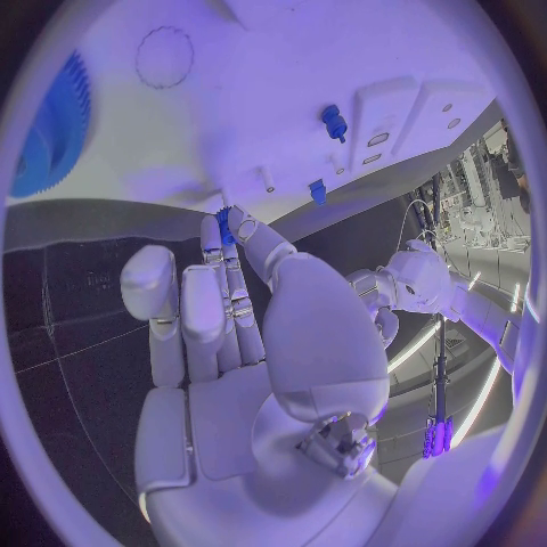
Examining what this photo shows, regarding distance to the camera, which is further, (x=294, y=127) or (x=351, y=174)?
(x=351, y=174)

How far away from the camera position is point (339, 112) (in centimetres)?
8.1

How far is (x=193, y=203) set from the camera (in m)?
0.14

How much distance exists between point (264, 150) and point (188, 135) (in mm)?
61

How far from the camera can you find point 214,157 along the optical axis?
0.10 m

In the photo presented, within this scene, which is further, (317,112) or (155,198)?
(155,198)

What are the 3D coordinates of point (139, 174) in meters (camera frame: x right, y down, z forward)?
(-0.090, -0.055, 0.077)

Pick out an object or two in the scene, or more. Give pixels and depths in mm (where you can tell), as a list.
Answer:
- board (286, 104): 73 mm
- blue gear (51, 127)

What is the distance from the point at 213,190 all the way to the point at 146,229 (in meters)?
0.10

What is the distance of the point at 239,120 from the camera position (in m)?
0.07

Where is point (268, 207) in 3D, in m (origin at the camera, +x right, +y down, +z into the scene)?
(0.000, -0.081, 0.232)

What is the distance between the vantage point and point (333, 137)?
0.290 feet

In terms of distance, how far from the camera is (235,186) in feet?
0.48

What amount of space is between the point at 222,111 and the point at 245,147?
0.116ft

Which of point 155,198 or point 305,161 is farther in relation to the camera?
point 305,161

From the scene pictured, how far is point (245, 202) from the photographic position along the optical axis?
188 mm

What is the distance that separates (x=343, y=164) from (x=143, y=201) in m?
0.22

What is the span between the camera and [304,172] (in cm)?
16.2
